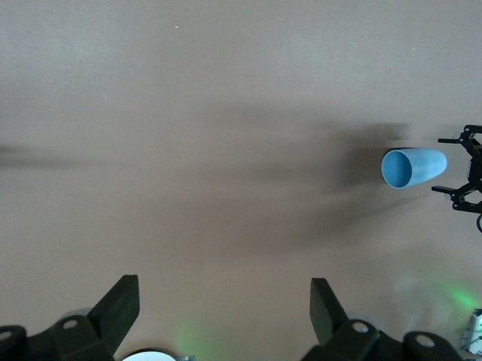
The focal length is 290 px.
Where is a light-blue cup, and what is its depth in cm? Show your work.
Pixel: (420, 168)
Endpoints: (381, 168), (445, 168)
Size in the image = 445 - 381 = 64 px
Physical size ≈ 12.3 cm
Distance = focal length * physical size / size in the image = 290 * 12.3 / 64 = 55.7 cm
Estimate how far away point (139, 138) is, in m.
0.476
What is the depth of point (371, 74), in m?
0.540
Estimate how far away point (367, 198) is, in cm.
63.2
